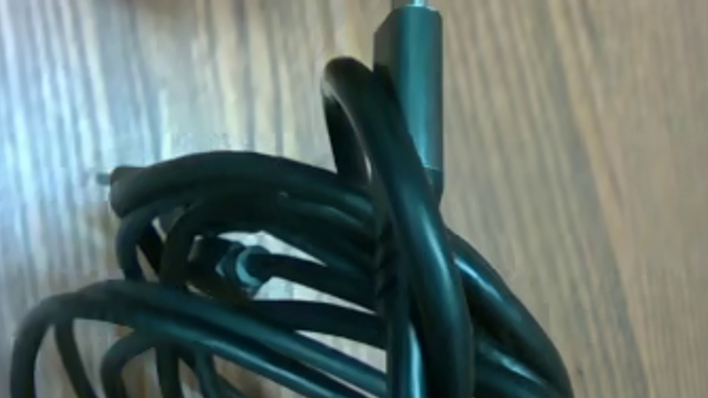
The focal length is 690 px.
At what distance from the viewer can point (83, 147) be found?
0.214 meters

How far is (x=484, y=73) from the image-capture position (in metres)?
0.275

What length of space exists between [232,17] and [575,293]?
0.174 metres

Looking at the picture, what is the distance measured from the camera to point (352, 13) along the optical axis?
0.833ft

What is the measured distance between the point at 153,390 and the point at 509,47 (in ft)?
0.610

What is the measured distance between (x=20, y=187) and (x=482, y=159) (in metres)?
0.159

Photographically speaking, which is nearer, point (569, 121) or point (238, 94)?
point (238, 94)

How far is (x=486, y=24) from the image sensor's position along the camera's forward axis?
10.93 inches

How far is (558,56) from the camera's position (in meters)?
0.292

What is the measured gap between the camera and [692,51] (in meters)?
0.329

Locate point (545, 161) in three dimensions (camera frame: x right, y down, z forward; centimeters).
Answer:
(8.1, -1.6, 28.4)

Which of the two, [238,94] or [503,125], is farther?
[503,125]

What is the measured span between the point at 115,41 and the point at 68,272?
0.070m

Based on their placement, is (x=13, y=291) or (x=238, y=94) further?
(x=238, y=94)

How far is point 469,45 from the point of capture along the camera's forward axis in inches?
10.76

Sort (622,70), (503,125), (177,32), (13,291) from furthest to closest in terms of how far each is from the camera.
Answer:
(622,70) → (503,125) → (177,32) → (13,291)

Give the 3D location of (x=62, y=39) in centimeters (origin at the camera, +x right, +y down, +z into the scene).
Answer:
(-8.3, -4.6, 21.5)

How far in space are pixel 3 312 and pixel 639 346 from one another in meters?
0.249

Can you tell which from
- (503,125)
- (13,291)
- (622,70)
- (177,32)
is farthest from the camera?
(622,70)

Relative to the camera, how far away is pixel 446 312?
0.083 meters

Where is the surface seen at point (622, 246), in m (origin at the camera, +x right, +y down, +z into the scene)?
(0.122, 0.021, 0.298)

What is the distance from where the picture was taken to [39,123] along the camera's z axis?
0.210 meters

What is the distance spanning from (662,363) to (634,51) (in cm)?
14.7
